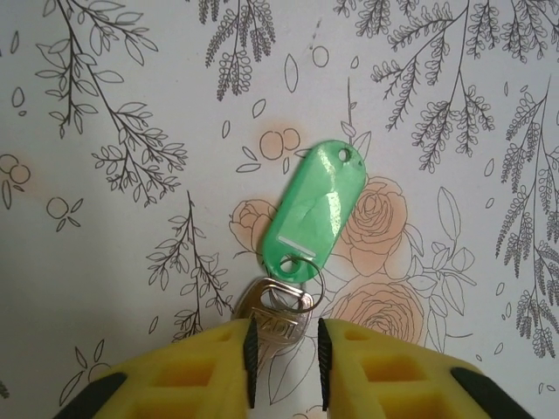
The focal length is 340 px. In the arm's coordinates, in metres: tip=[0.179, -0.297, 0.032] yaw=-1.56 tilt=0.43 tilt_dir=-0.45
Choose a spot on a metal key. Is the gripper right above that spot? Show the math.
Metal key: pixel (282, 327)
Where the gripper would land: (277, 311)
Offset right in the image ≈ 0.002 m
Offset up in the image ≈ -0.006 m
Image right, in the arm's axes = (cos(yaw), sin(yaw)) = (cos(-1.56), sin(-1.56)) = (0.011, -1.000)
Image up, in the arm's axes = (-sin(yaw), cos(yaw)) = (1.000, 0.011)
Move = offset right * image right + offset up * image up = 0.002 * (0.011, -1.000) + (-0.006) * (1.000, 0.011) = (-0.006, -0.002) m
Goal = tip + move = (0.179, -0.297) + (-0.006, -0.002) = (0.173, -0.299) m
Length of the move = sqrt((-0.006)^2 + (-0.002)^2) = 0.006 m
Lined up (within 0.02 m)? 0.006 < 0.02, so yes
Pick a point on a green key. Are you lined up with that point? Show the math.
Green key: pixel (320, 196)
Where the gripper would land: (277, 311)
Offset right in the image ≈ 0.015 m
Offset up in the image ≈ 0.038 m
Image right, in the arm's axes = (cos(yaw), sin(yaw)) = (cos(-1.56), sin(-1.56)) = (0.011, -1.000)
Image up, in the arm's axes = (-sin(yaw), cos(yaw)) = (1.000, 0.011)
Move = offset right * image right + offset up * image up = 0.015 * (0.011, -1.000) + 0.038 * (1.000, 0.011) = (0.038, -0.015) m
Goal = tip + move = (0.179, -0.297) + (0.038, -0.015) = (0.217, -0.312) m
Length of the move = sqrt(0.038^2 + (-0.015)^2) = 0.041 m
Lined up (within 0.02 m)? 0.041 >= 0.02, so no
